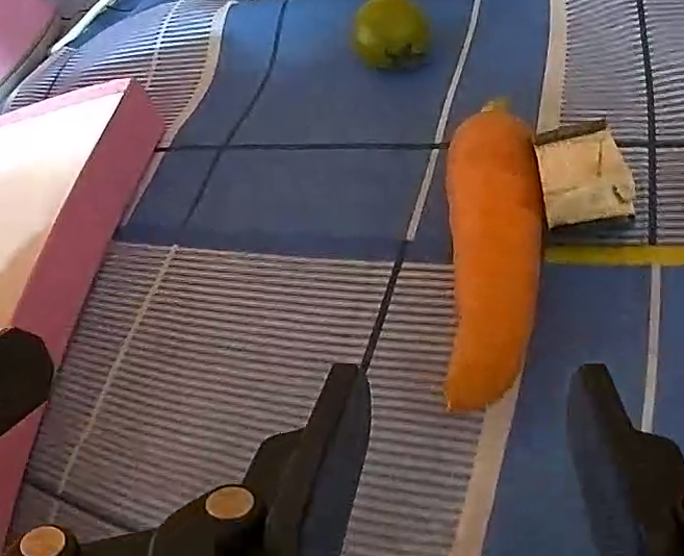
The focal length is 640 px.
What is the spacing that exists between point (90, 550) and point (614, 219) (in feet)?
0.55

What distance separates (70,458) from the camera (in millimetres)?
200

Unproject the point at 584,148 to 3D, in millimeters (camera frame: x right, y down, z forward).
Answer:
(67, -36, 167)

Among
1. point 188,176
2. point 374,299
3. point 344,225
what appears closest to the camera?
point 374,299

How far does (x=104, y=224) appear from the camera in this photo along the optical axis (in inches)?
9.91

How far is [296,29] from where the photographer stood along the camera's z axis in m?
0.29

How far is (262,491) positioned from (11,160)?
0.32 meters

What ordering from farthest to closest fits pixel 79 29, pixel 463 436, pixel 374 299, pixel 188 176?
1. pixel 79 29
2. pixel 188 176
3. pixel 374 299
4. pixel 463 436

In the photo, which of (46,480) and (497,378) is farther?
(46,480)

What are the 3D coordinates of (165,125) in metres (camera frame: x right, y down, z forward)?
(-0.086, -0.069, 0.290)

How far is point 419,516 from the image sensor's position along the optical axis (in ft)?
0.50

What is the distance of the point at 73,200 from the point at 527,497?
19.1 centimetres

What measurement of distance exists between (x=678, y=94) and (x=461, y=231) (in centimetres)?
10.2

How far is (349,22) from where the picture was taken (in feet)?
0.93

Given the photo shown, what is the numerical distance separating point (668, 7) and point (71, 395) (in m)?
0.28

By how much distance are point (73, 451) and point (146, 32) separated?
238 millimetres

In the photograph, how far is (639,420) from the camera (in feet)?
0.47

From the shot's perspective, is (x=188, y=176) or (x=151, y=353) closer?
(x=151, y=353)

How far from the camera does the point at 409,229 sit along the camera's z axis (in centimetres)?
20.8

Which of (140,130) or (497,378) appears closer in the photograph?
(497,378)

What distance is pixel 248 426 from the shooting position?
18.5 centimetres

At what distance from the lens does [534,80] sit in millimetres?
227

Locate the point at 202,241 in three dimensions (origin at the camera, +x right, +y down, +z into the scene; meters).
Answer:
(-0.053, -0.013, 0.240)
